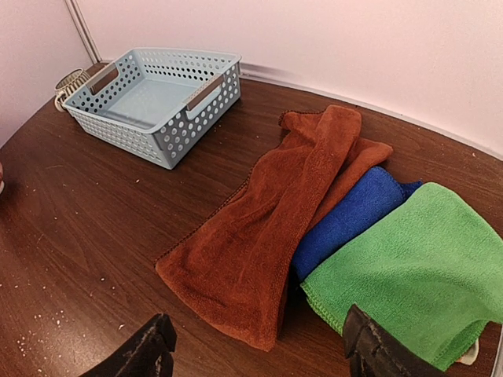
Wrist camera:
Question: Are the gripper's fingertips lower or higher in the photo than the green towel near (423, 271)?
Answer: Lower.

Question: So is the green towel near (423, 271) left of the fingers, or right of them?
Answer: Right.

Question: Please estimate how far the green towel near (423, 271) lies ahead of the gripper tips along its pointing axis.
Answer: 0.066 m.

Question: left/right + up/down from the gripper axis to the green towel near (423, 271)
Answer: Right by 0.125 m, down by 0.039 m.

